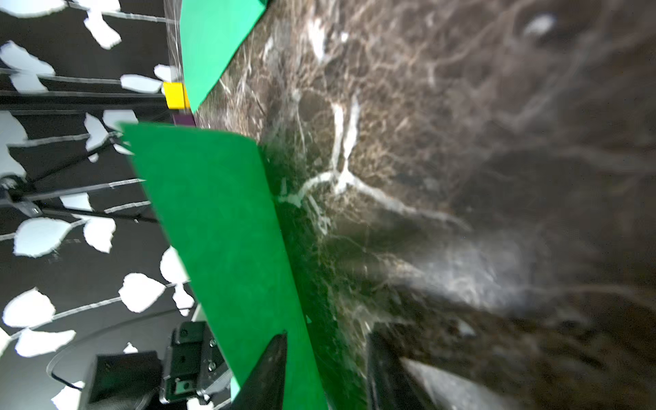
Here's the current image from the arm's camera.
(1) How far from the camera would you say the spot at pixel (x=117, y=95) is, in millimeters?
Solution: 608 mm
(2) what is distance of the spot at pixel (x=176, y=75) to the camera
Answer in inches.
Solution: 17.8 in
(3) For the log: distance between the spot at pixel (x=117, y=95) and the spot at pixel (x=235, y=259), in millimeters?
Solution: 767 mm
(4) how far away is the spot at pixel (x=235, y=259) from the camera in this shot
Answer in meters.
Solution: 0.116 m
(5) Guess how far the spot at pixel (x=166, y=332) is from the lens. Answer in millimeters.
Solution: 646 mm
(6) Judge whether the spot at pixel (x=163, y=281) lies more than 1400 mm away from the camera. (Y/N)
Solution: N
